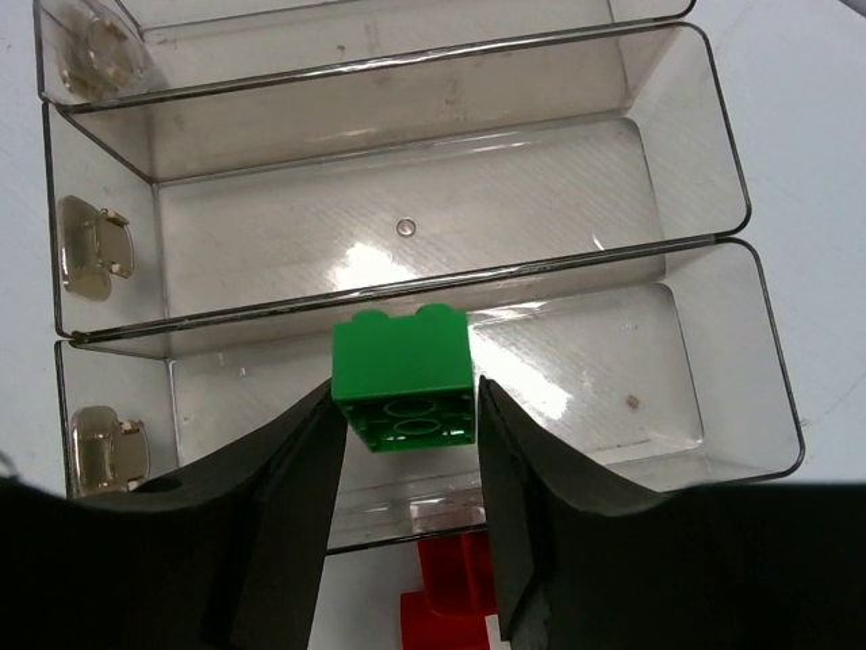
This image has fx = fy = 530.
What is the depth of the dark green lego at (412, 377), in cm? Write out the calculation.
Real size ~ 3.3 cm
Edges: (332, 385), (474, 372)
Size in the image = sqrt((474 - 332)**2 + (385 - 372)**2) = 143 px
Depth = focal length * real size / size in the image = 530 * 3.3 / 143 = 12.2 cm
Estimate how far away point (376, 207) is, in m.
0.235
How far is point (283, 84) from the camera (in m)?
0.182
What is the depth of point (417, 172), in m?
0.238
